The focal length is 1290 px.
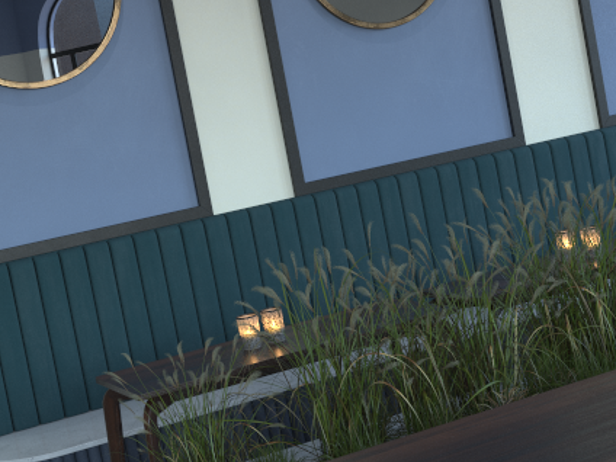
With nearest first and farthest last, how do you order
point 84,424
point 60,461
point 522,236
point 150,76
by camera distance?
point 60,461, point 84,424, point 150,76, point 522,236

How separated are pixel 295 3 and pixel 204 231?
45.8 inches

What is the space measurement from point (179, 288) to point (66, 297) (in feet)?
1.68

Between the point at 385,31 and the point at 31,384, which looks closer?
the point at 31,384

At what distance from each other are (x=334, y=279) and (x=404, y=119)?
34.2 inches

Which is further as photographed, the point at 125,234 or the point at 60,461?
the point at 125,234

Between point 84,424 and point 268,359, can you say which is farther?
point 84,424

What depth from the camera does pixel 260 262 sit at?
582 cm

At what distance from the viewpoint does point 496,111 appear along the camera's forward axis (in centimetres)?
645

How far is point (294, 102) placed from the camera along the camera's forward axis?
5.97 meters

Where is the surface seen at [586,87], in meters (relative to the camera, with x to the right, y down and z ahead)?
(1.43, -0.74, 6.69)

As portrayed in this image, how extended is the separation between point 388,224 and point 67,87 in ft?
5.41

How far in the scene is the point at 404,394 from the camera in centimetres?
387

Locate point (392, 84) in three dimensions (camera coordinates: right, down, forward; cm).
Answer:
(41, -70, 619)

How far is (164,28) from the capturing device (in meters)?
5.67

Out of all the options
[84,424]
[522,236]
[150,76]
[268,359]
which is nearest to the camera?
[268,359]

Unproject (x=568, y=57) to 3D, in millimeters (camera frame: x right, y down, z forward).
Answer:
(1332, -890, 6642)

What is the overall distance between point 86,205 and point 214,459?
7.17 ft

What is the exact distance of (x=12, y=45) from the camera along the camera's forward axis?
538cm

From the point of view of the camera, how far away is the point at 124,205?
5.61 metres

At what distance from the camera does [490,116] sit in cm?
644

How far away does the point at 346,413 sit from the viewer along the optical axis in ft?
12.3

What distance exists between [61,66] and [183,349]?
1.34 m
